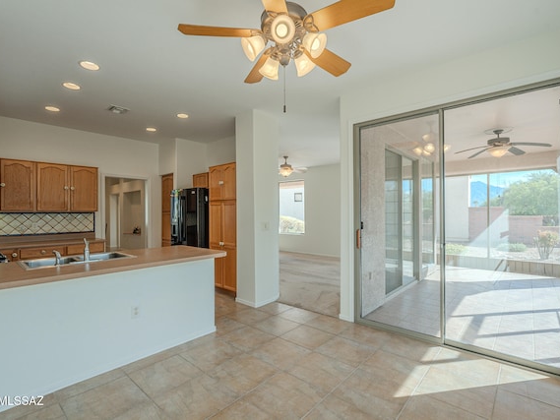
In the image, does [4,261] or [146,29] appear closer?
[146,29]

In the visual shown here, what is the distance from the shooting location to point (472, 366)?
2576 mm

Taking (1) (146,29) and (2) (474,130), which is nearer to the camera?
(1) (146,29)

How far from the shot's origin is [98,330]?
2447 mm

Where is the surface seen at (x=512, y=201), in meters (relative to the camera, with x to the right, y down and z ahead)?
(2.12, -0.08, 2.70)

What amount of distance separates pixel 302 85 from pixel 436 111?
145cm

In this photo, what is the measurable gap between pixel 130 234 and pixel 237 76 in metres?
5.88

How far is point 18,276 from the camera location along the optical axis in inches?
78.3

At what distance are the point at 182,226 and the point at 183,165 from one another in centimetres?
129

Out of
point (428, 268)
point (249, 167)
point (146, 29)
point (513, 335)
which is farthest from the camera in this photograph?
point (249, 167)

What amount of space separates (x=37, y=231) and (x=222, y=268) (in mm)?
2997

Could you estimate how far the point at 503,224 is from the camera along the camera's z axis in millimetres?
2754

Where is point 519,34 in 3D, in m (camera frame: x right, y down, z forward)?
(1.98, -1.45, 2.44)

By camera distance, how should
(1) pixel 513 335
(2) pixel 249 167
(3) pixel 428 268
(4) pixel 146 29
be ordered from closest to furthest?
(4) pixel 146 29 < (1) pixel 513 335 < (3) pixel 428 268 < (2) pixel 249 167

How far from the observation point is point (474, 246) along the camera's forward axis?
292 cm

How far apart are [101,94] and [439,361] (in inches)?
182

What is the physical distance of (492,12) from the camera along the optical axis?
216cm

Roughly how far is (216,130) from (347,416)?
446cm

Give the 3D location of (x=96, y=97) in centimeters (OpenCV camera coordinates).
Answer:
(-229, -140, 354)

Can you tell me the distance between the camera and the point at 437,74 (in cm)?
296

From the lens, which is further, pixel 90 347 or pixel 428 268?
pixel 428 268

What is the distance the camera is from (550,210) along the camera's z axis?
2.52 metres

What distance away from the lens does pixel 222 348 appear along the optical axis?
286 cm
